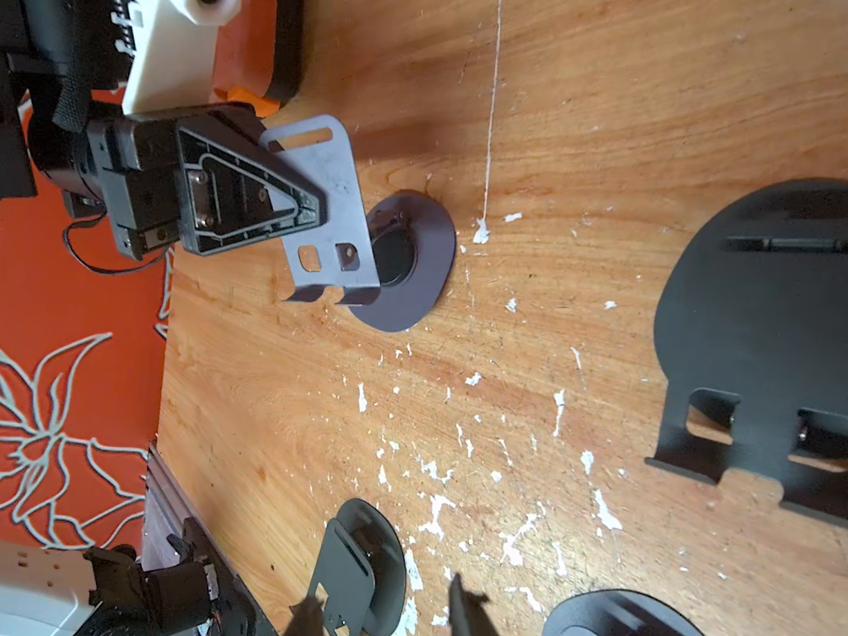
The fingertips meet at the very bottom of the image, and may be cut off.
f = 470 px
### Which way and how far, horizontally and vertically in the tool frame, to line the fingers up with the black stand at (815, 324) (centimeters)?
13.3 to the right and 3.1 up

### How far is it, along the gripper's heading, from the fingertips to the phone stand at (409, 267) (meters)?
0.224

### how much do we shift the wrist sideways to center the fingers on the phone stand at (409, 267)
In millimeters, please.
12 to the right

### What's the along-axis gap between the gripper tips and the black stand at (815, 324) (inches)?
2.8

